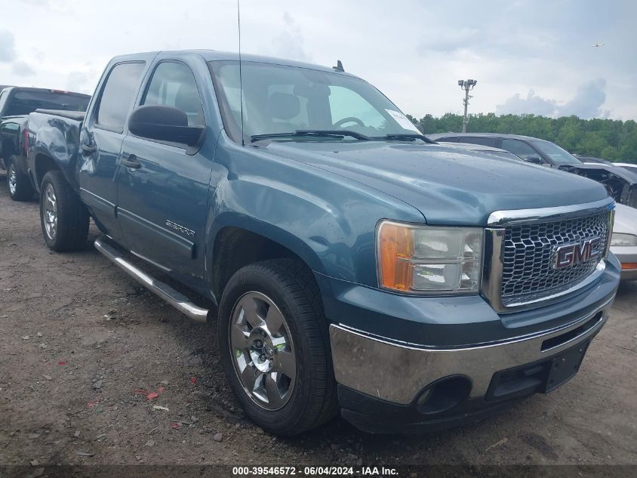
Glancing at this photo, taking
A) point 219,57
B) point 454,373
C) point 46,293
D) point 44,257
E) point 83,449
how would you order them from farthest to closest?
point 44,257, point 46,293, point 219,57, point 83,449, point 454,373

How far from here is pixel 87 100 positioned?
9.67m

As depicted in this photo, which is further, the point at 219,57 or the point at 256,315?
the point at 219,57

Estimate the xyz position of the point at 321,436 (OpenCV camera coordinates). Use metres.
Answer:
(0.02, 0.96, 2.59)

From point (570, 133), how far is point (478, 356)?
57.5 metres

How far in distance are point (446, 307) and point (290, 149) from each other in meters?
1.17

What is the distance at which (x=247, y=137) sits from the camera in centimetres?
289

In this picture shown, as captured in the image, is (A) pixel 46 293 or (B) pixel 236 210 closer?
(B) pixel 236 210

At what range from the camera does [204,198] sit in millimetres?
2881

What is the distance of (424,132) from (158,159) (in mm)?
2152

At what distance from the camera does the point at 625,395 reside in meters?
3.21

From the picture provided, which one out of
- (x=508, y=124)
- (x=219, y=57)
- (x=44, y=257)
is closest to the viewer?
(x=219, y=57)

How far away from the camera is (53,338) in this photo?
3517 mm

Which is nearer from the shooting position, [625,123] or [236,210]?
[236,210]

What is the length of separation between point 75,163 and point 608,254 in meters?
4.29

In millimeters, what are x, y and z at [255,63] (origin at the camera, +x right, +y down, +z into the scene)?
(-408, -1137, 3467)

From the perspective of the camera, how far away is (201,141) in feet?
9.79

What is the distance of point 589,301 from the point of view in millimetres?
2458

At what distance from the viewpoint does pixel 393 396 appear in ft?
6.68

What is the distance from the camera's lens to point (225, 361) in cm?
281

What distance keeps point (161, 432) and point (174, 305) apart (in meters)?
0.84

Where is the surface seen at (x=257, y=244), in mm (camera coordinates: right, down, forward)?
(-312, 27, 2754)

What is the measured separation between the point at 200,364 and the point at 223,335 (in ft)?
2.00
